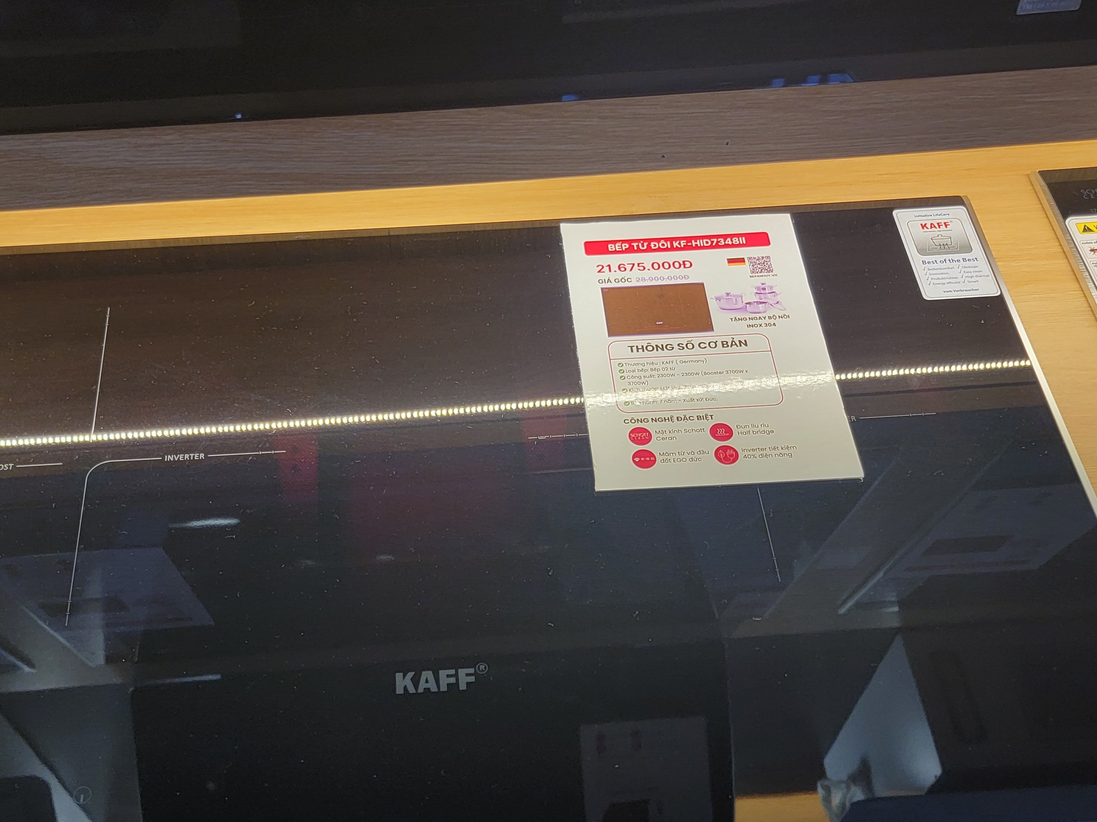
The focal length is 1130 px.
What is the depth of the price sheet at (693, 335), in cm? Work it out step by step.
Opposite edges: (561, 226), (863, 473)
True size: about 23.5 cm
Size in pixels = sqrt((863 - 561)^2 + (473 - 226)^2) = 390 px
Depth = focal length * true size / size in pixels = 1130 * 23.5 / 390 = 68.1 cm
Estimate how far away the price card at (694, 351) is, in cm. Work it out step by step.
Opposite edges: (562, 225), (862, 476)
True size: about 23.4 cm
Size in pixels = sqrt((862 - 562)^2 + (476 - 225)^2) = 391 px
Depth = focal length * true size / size in pixels = 1130 * 23.4 / 391 = 67.6 cm
